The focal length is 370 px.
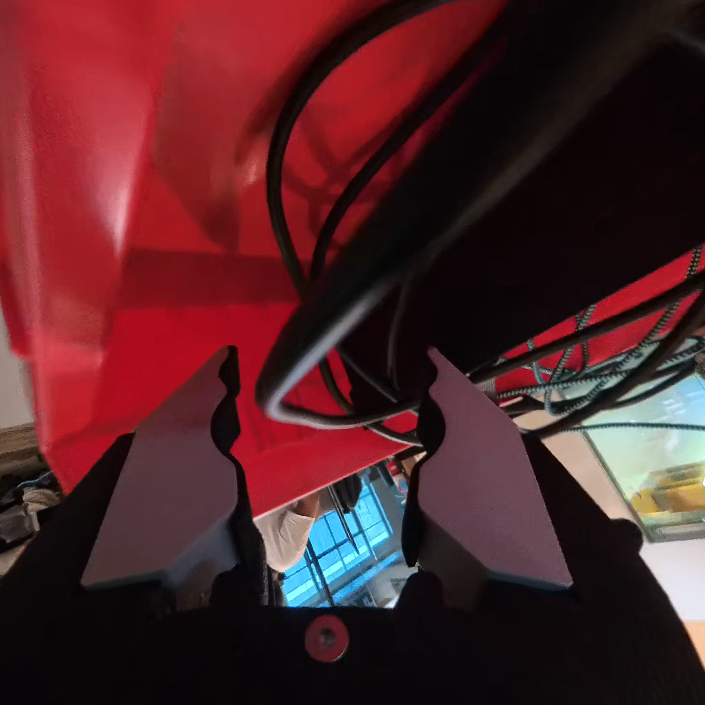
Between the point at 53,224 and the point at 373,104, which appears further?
the point at 373,104

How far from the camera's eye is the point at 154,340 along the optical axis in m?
0.151

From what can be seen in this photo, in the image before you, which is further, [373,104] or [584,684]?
[373,104]

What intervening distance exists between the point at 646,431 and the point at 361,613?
13.852ft

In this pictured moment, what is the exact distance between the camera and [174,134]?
10.2cm

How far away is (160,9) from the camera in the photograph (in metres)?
0.042

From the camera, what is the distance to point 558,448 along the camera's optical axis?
3.848 meters

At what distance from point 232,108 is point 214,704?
125mm

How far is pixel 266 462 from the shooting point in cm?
16.3

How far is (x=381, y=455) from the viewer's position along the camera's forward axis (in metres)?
0.208

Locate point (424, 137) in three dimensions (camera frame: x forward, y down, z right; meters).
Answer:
(0.148, -0.079, 0.026)

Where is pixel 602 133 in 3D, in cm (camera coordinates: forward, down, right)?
(12.3, -6.5, 7.4)

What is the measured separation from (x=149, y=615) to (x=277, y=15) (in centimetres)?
12.4

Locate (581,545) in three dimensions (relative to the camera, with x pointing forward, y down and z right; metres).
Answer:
(0.066, 0.034, 0.040)

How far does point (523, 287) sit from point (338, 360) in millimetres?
102

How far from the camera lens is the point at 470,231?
15.2 centimetres

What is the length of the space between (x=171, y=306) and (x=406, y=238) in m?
0.138

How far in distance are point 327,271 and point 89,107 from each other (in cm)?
4.0

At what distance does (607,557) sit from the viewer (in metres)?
0.064

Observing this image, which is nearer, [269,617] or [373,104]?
[269,617]

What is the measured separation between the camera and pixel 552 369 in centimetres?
24.2
